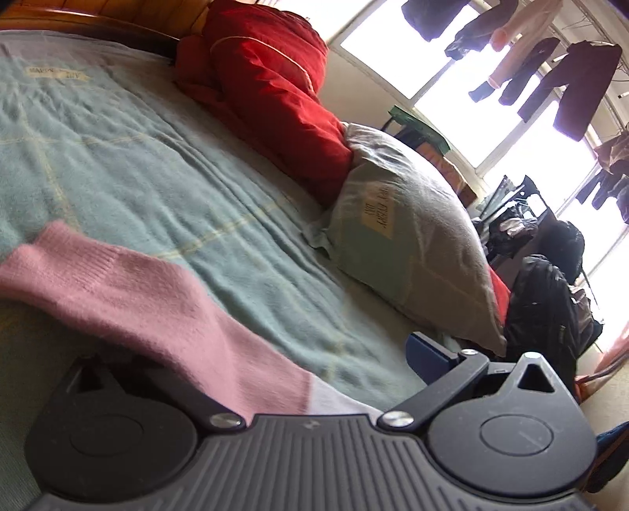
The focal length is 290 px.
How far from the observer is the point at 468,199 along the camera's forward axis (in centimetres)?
156.3

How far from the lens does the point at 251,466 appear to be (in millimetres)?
46

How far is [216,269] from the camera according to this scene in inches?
9.17

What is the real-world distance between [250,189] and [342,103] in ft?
6.56

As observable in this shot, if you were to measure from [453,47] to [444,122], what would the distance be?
2.083 ft

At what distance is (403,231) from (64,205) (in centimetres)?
43.8

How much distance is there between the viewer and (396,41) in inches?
69.35

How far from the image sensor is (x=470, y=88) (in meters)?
1.75

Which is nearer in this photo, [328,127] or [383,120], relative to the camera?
[328,127]

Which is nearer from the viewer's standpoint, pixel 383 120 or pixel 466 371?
pixel 466 371

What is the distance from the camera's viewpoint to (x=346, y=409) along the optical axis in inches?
8.49

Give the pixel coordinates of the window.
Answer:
[540,148]

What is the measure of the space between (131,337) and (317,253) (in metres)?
0.33

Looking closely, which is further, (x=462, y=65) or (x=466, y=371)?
(x=462, y=65)

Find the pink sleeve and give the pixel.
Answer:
(157, 295)

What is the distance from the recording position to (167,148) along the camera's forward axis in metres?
0.31

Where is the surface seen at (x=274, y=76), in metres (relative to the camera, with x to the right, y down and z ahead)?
(-0.079, -0.396, 0.520)

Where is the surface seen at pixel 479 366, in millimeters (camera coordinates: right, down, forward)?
(54, 33, 80)

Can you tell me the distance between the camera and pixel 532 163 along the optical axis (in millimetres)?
1861
